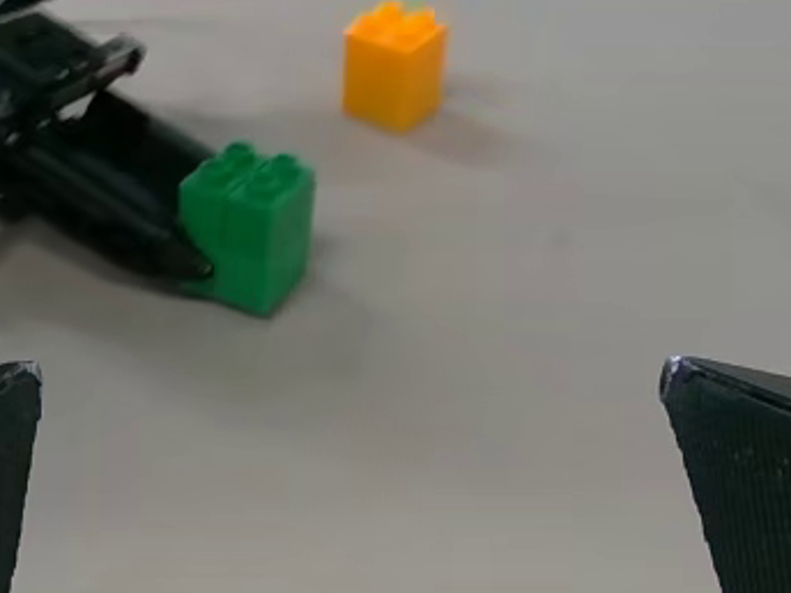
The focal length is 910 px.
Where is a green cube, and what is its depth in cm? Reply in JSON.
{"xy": [249, 228], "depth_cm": 27.3}
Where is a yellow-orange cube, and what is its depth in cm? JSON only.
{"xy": [394, 63], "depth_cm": 36.0}
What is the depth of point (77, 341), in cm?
27.5
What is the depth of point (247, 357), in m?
0.271
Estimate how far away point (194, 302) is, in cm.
28.9
